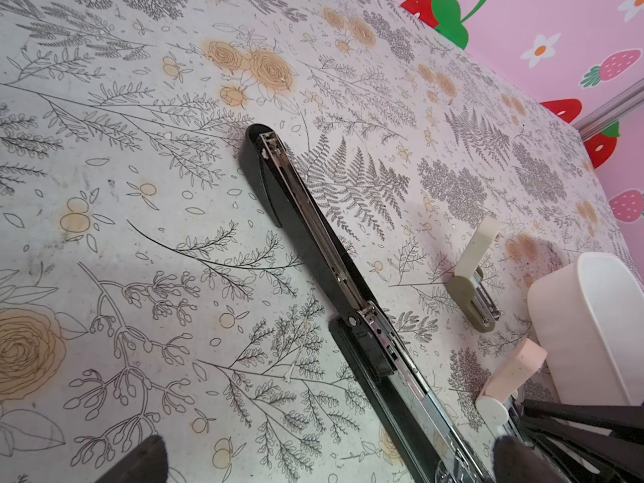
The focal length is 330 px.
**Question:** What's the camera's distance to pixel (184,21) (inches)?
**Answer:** 11.1

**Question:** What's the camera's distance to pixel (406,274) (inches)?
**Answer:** 11.6

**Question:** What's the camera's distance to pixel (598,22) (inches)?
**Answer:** 23.0

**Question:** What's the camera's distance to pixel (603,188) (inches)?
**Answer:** 29.0

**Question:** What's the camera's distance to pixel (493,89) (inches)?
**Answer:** 22.6

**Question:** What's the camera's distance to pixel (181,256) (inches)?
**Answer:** 8.1

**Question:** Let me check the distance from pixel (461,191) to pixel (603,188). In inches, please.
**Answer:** 23.0

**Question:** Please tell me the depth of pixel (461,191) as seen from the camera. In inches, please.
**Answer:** 15.6

